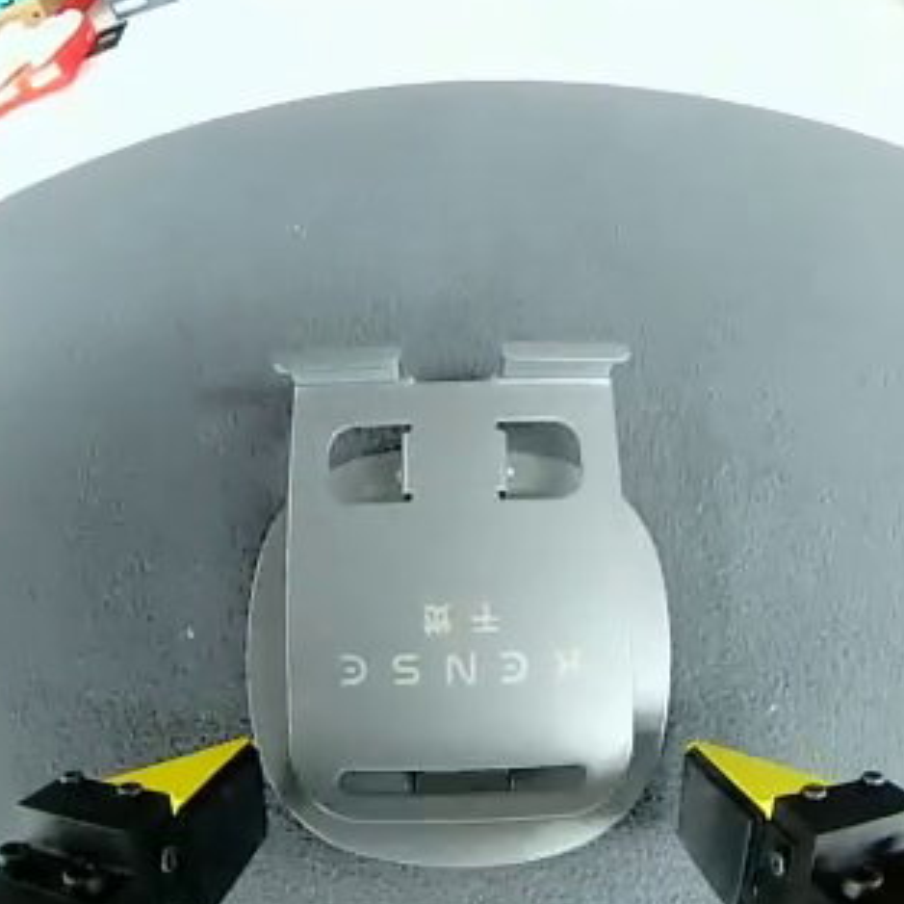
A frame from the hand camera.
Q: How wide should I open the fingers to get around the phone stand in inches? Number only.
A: 3.3
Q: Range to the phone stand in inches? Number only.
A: 3.9
